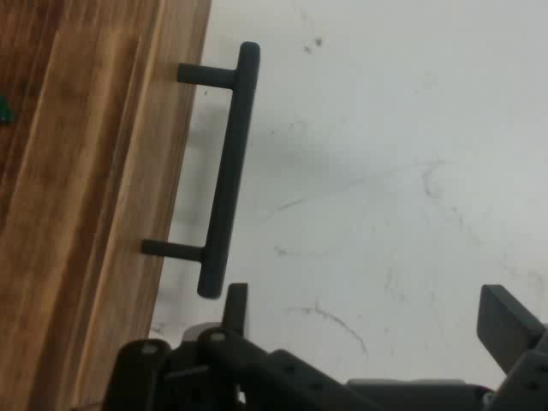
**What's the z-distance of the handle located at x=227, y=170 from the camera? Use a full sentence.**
The handle located at x=227, y=170 sits 34.5 centimetres from the camera.

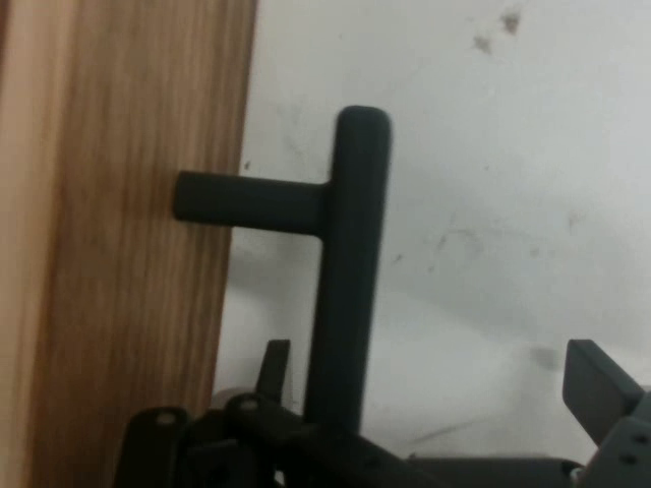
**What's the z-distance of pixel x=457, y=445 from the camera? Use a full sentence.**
Pixel x=457, y=445 sits 21.5 centimetres from the camera.

